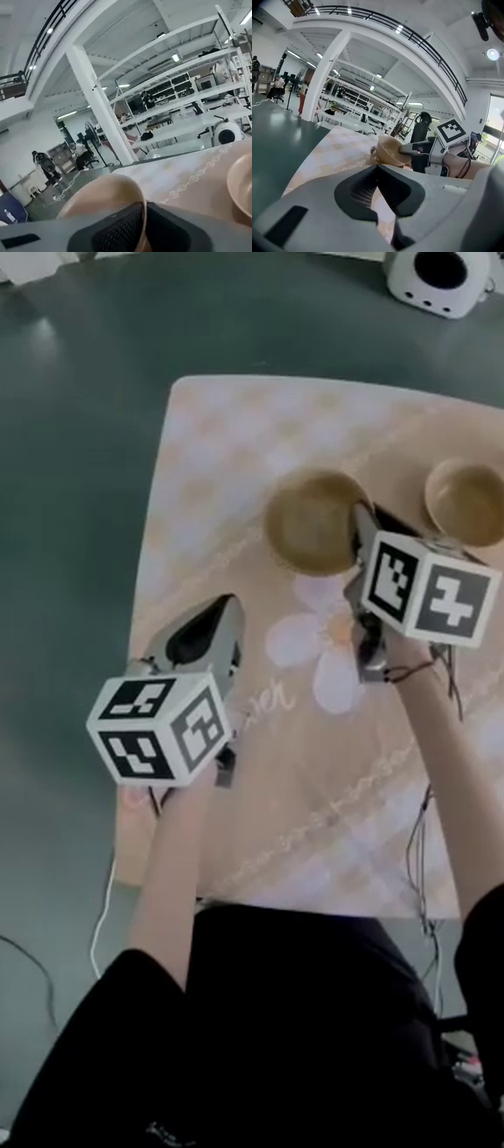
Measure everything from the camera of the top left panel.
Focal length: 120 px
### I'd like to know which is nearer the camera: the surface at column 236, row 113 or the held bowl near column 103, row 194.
the held bowl near column 103, row 194

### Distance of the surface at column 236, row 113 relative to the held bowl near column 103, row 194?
1.66 m

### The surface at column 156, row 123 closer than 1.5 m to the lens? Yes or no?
no

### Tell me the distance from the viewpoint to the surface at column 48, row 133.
4.40 m

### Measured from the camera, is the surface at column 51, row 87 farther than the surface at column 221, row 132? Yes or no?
yes

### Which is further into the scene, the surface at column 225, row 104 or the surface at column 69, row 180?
the surface at column 69, row 180

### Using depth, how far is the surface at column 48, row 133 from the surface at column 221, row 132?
5.35 m

